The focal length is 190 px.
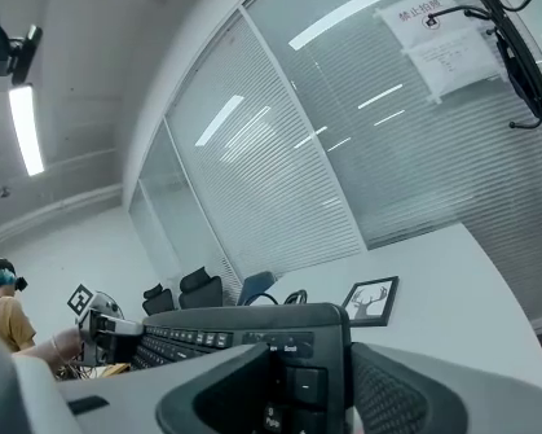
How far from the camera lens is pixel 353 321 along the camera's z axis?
1.292 ft

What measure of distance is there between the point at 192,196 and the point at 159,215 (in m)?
0.896

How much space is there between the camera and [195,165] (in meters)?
1.520

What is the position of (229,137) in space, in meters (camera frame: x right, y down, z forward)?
(-0.268, -0.498, 1.228)

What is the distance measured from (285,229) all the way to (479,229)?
97.5 centimetres

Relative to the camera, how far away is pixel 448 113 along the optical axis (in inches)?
20.37

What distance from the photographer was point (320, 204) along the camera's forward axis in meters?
0.959

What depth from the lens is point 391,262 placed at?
593 mm

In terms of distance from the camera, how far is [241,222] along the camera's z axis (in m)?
1.361

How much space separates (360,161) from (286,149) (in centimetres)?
38.5

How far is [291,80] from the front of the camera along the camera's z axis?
889 millimetres

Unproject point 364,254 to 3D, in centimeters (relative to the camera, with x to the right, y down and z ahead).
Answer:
(42.4, 16.6, 80.6)

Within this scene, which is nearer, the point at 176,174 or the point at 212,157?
the point at 212,157

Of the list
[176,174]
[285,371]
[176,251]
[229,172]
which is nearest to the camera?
[285,371]

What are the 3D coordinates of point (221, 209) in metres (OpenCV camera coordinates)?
(-0.363, -0.060, 1.458)

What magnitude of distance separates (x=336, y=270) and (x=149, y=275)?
331.6 cm

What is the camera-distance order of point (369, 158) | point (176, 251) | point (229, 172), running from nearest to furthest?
point (369, 158) → point (229, 172) → point (176, 251)

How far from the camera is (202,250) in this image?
184.2 cm

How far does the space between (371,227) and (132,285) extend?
3.551 metres

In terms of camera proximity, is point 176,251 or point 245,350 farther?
point 176,251

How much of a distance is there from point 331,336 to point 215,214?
1.514m

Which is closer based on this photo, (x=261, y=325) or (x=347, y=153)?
(x=261, y=325)

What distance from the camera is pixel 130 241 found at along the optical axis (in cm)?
306.7
